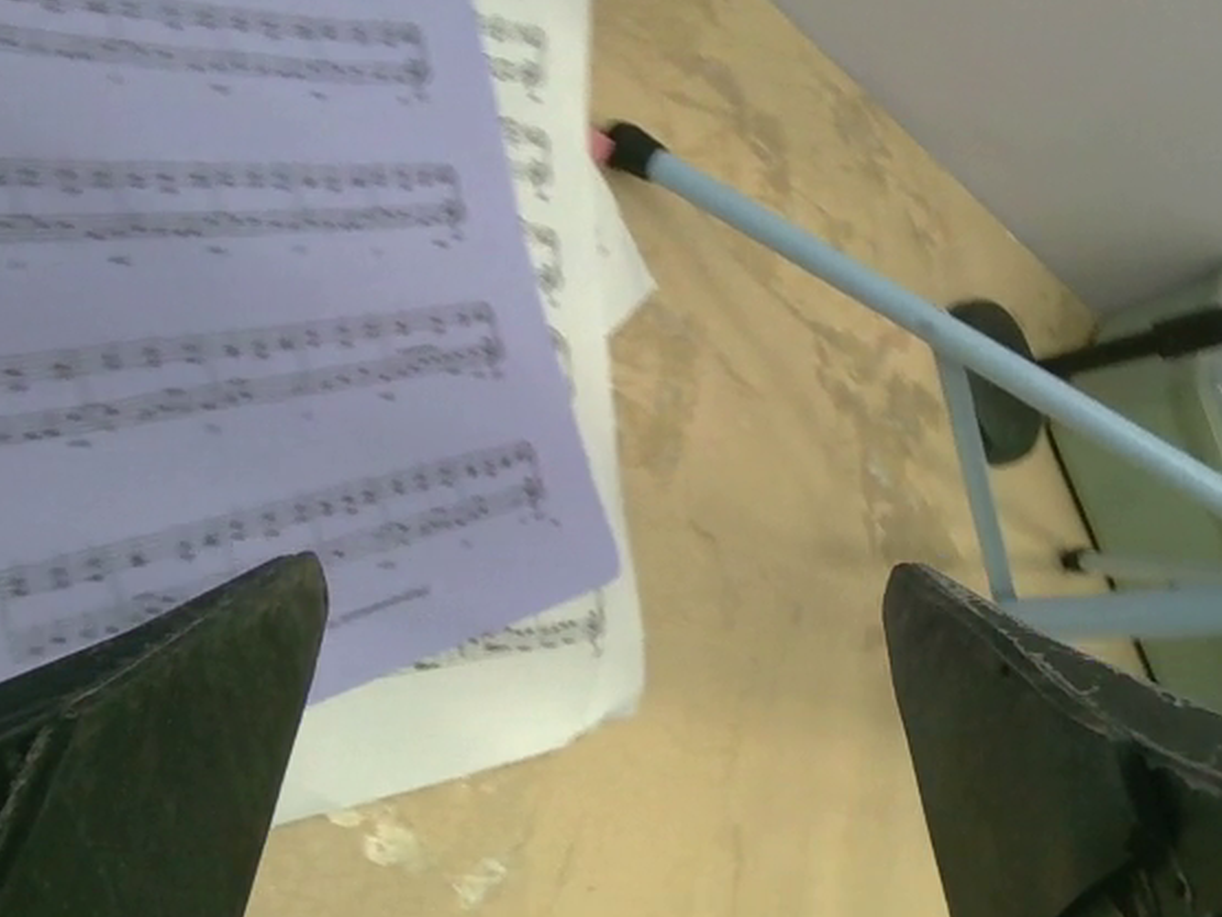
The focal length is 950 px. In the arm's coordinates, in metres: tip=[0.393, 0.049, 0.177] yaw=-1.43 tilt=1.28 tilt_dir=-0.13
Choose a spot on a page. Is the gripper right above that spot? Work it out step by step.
Page: pixel (128, 115)
Spot straight below the gripper: (231, 654)
Gap right in the picture ≈ -0.054 m
Gap up in the picture ≈ 0.146 m
Picture right, in the arm's axes = (cos(yaw), sin(yaw)) = (cos(-1.43), sin(-1.43)) = (0.140, -0.990)
Picture up, in the arm's axes = (-sin(yaw), cos(yaw)) = (0.990, 0.140)
Move = gap right × picture right + gap up × picture up = -0.054 × (0.140, -0.990) + 0.146 × (0.990, 0.140) = (0.137, 0.074) m
Target = tip + move = (0.393, 0.049) + (0.137, 0.074) = (0.530, 0.123) m
Length of the move = √(0.137² + 0.074²) = 0.156 m
Lined up (within 0.02 m)? 0.156 ≥ 0.02, so no
